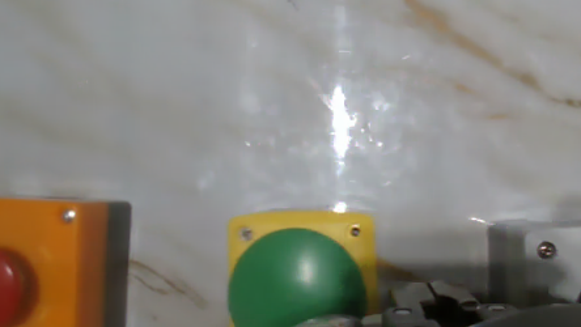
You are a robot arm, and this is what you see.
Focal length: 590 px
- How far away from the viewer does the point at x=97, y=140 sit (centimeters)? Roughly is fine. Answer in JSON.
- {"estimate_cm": 36}
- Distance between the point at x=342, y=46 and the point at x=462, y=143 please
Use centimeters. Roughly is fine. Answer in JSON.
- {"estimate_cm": 9}
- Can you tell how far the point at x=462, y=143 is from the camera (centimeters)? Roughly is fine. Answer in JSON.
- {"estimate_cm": 33}
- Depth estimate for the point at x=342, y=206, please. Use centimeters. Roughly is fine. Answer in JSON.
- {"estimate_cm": 34}
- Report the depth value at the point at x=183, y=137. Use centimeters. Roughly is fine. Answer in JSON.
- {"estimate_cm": 35}
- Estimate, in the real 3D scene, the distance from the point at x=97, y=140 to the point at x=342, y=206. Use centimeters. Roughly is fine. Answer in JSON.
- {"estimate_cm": 15}
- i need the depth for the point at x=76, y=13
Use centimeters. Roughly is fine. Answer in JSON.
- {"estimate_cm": 36}
